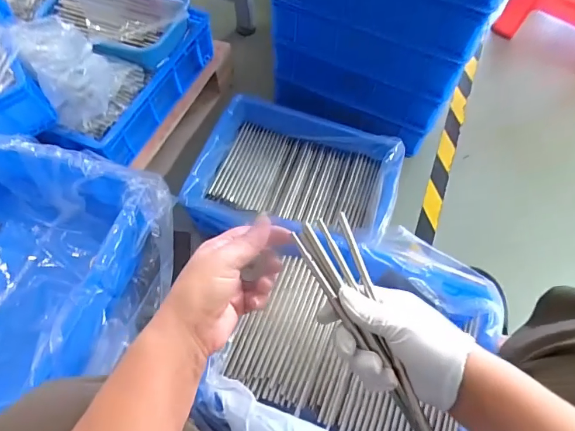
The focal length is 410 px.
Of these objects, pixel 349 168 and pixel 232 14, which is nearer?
pixel 349 168

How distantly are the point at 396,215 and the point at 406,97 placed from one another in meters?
0.27

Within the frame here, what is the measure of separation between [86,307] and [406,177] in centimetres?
76.4

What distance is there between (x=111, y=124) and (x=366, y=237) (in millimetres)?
546

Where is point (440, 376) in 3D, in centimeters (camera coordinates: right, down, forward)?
(12.0, 12.7, 32.4)

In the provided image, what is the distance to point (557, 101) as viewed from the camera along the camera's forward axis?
1.36 meters

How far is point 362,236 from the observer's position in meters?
0.83

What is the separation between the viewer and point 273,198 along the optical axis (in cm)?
94.3

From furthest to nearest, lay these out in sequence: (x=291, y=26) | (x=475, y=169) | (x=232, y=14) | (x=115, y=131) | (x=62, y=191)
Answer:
1. (x=475, y=169)
2. (x=232, y=14)
3. (x=291, y=26)
4. (x=115, y=131)
5. (x=62, y=191)

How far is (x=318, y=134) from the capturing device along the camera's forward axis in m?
1.00

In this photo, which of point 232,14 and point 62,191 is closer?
point 62,191

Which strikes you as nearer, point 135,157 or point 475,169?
point 135,157

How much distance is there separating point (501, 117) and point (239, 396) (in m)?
1.36

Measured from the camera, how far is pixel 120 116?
0.81 m

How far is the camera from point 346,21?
0.82 metres

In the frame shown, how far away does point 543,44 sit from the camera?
50.75 inches

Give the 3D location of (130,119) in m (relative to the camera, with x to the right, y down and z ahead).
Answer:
(-0.315, -0.192, 0.828)

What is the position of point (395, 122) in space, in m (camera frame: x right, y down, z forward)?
(0.250, -0.215, 0.953)

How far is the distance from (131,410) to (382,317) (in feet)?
0.66

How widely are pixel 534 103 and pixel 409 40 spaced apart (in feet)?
2.86

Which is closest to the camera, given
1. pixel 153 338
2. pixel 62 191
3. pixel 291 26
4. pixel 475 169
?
pixel 153 338

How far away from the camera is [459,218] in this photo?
1672 millimetres

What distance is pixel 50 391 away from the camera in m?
0.37
